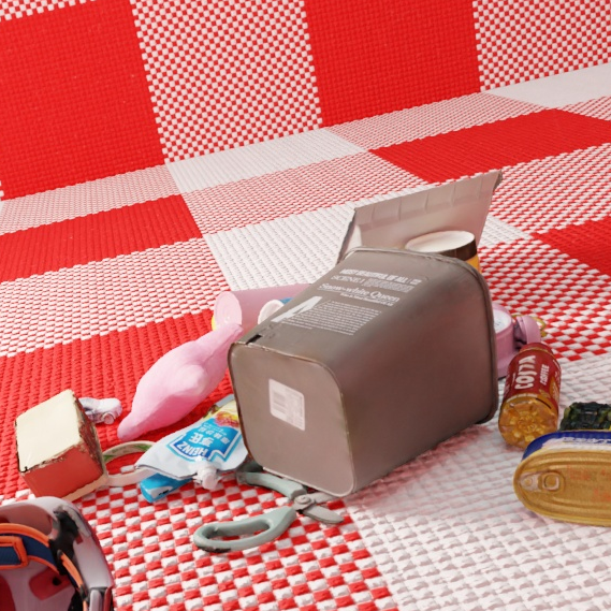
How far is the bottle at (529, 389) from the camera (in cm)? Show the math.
Opposite edges: (533, 342), (526, 447)
Physical size across the view ≈ 11.3 cm
Apparent size = √((533 - 526)² + (447 - 342)²) = 105 px
Focal length ≈ 990 px
Depth = focal length · physical size / apparent size = 990 · 11.3 / 105 = 106.5 cm
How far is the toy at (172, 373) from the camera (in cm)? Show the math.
Opposite edges: (117, 436), (241, 326)
Physical size across the view ≈ 20.8 cm
Apparent size = √((241 - 117)² + (436 - 326)²) = 166 px
Depth = focal length · physical size / apparent size = 990 · 20.8 / 166 = 124.0 cm
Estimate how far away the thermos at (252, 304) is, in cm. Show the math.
Opposite edges: (218, 296), (306, 287)
Physical size across the view ≈ 12.7 cm
Apparent size = √((306 - 218)² + (296 - 287)²) = 88 px
Depth = focal length · physical size / apparent size = 990 · 12.7 / 88 = 142.9 cm
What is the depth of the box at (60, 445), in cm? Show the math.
Opposite edges: (36, 405), (81, 496)
Physical size across the view ≈ 11.8 cm
Apparent size = √((81 - 36)² + (496 - 405)²) = 102 px
Depth = focal length · physical size / apparent size = 990 · 11.8 / 102 = 114.5 cm
